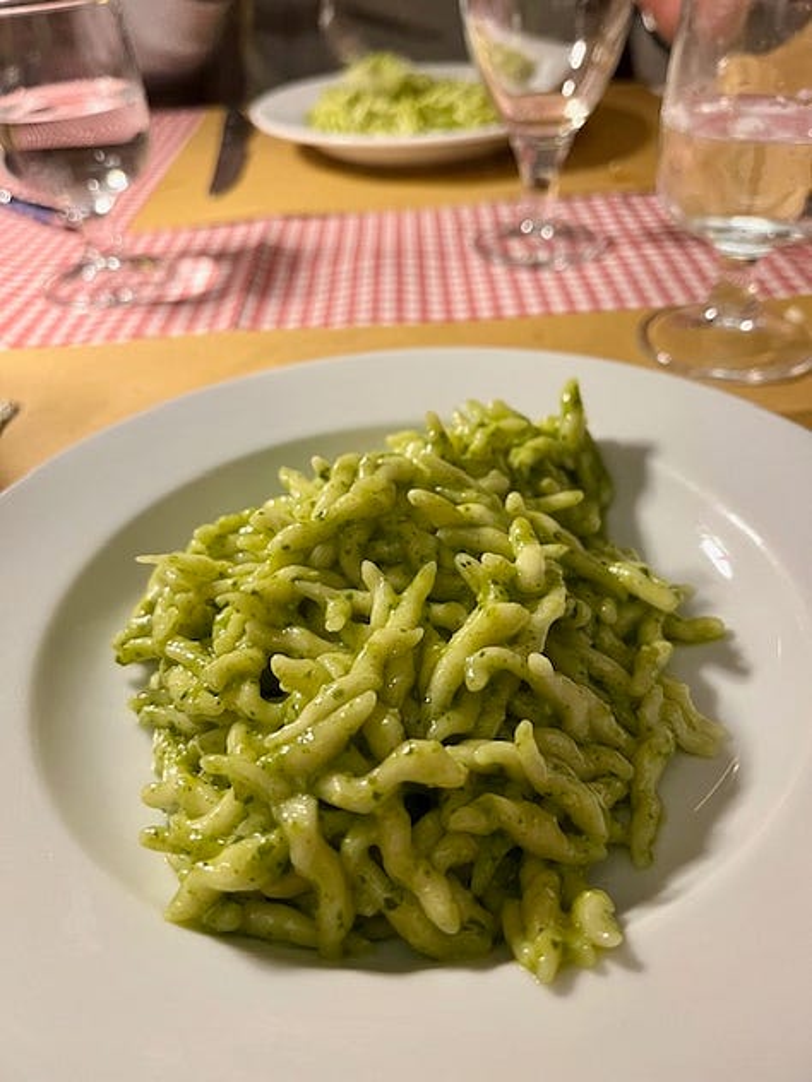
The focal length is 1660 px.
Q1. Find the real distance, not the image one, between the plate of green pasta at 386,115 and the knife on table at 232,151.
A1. About 0.6 ft.

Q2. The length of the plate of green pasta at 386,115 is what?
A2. About 0.8 ft.

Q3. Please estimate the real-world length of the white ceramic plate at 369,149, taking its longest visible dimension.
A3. About 0.8 ft.

